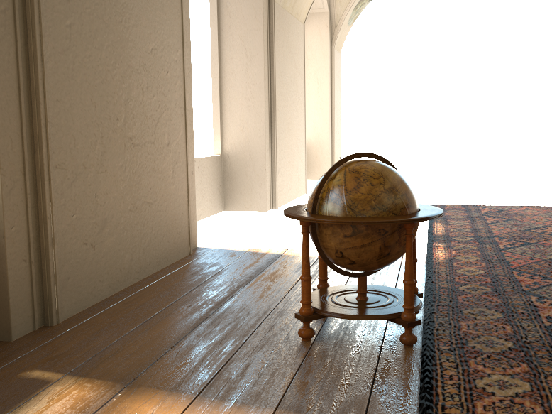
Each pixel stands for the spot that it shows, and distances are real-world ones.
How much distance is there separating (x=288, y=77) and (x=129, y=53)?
755cm

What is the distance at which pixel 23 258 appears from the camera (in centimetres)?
514

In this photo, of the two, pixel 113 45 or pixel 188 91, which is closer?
pixel 113 45

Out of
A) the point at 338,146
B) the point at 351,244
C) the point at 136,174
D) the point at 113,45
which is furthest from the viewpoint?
the point at 338,146

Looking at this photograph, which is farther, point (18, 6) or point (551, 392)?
point (18, 6)

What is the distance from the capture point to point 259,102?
1236 centimetres

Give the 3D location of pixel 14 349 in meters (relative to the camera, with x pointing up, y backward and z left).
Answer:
(-1.08, -4.83, 1.99)

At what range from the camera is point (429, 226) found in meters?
10.2

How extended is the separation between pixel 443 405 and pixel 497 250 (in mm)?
4953

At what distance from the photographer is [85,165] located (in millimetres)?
5854

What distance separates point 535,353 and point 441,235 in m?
4.98

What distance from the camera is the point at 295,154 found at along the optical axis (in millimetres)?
14700

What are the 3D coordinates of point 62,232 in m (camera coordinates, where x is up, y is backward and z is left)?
(-0.22, -5.52, 1.85)

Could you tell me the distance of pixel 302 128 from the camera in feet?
50.7

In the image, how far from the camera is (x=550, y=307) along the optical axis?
18.2 feet

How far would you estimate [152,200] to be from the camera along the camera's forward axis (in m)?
7.27

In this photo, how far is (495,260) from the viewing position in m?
7.52

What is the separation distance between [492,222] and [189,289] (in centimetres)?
606

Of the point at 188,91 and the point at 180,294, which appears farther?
the point at 188,91

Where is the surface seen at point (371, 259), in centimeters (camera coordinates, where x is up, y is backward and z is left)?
(-40, -478, -73)

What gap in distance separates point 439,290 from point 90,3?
4.33m

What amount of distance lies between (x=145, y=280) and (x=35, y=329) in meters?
1.77

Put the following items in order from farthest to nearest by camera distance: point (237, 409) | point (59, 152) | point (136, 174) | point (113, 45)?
point (136, 174) → point (113, 45) → point (59, 152) → point (237, 409)
